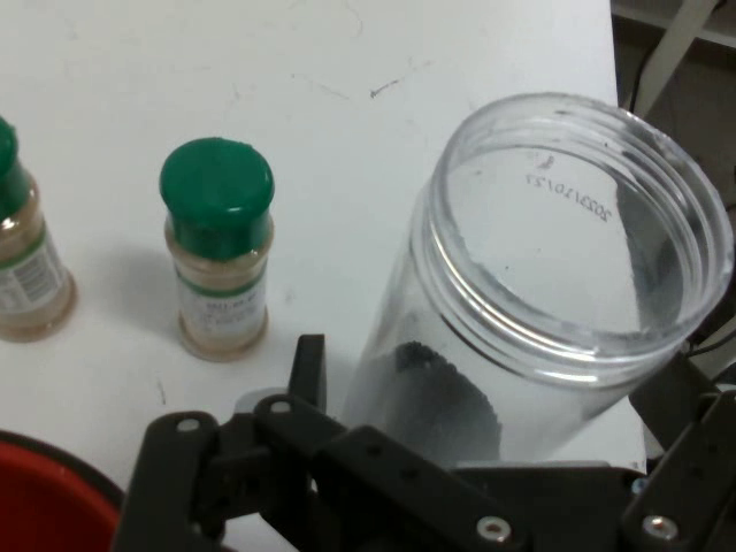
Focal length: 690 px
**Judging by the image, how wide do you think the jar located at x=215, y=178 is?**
about 0.034 m

